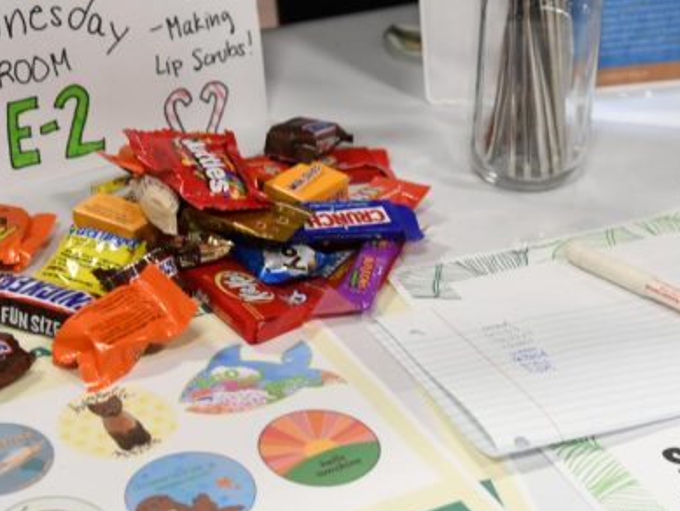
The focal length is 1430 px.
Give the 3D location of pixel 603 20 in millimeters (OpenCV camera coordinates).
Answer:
(218, -194, 1164)

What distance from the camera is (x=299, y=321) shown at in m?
0.92

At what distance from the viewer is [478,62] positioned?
3.52 ft

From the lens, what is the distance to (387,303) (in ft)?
3.11

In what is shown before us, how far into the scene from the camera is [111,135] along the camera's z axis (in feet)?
3.59

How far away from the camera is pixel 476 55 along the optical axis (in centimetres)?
116

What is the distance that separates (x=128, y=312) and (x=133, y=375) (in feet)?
0.13

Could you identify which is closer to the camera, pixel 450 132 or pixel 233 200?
pixel 233 200

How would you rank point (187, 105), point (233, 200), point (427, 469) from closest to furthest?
point (427, 469), point (233, 200), point (187, 105)

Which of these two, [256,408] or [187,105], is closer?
[256,408]

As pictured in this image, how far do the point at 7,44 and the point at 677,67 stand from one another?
0.54 m

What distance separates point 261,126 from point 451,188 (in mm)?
174

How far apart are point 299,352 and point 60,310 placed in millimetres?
150

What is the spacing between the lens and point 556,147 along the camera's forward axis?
3.51 ft

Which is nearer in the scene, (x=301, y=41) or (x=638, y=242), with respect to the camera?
(x=638, y=242)

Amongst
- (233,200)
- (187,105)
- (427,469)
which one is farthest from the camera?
(187,105)

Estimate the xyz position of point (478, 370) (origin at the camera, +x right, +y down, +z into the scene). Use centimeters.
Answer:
(9, 7, 88)

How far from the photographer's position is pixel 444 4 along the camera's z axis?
3.86ft

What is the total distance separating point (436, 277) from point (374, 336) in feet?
0.27

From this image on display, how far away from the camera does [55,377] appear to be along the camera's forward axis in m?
0.87

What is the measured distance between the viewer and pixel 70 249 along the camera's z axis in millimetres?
959

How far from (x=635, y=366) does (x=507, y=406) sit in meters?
0.09

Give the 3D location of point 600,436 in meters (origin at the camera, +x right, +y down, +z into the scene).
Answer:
(0.15, 0.11, 0.83)
